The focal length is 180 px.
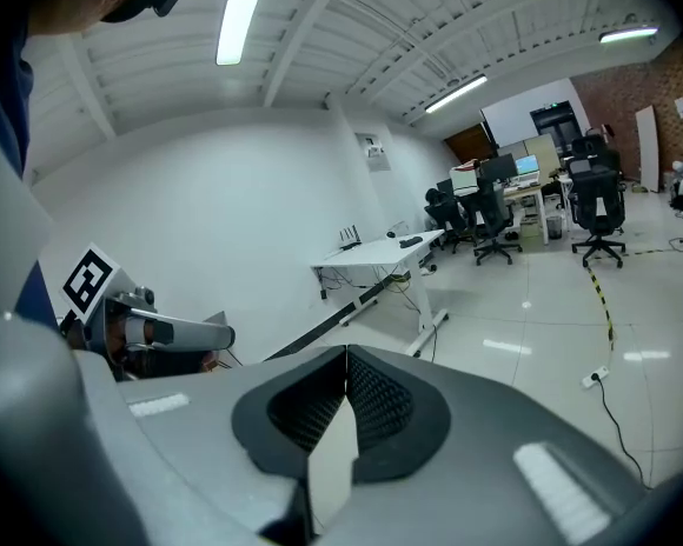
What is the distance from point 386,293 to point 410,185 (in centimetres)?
175.4

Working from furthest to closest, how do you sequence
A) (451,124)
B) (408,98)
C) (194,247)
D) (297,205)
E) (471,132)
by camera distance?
(471,132) → (451,124) → (408,98) → (297,205) → (194,247)

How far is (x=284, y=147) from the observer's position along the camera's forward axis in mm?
1647

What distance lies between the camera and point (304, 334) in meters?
1.81

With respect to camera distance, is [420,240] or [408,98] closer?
[420,240]

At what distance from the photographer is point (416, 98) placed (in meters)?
2.30

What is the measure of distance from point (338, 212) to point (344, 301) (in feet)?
3.46

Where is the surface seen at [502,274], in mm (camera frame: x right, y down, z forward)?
(1665, 47, 1466)

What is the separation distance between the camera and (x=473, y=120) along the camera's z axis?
278.9 cm

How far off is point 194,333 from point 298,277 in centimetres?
167.2

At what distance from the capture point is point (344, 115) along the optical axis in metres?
1.83

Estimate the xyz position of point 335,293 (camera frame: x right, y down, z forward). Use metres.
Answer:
(-0.073, 0.229, 1.976)

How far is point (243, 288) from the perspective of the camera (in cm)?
150.4

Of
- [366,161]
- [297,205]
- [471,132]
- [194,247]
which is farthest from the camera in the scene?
[471,132]

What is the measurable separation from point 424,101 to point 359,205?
2.89 m

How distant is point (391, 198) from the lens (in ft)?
7.41

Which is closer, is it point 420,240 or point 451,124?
point 420,240

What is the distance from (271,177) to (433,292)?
6.888ft

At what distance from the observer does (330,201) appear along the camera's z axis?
1972 mm

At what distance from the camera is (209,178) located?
1.29 m

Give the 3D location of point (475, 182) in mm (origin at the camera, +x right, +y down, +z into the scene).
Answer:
(1377, -911, 1427)

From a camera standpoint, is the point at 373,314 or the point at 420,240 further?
the point at 373,314

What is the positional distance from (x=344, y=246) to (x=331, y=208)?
498 mm
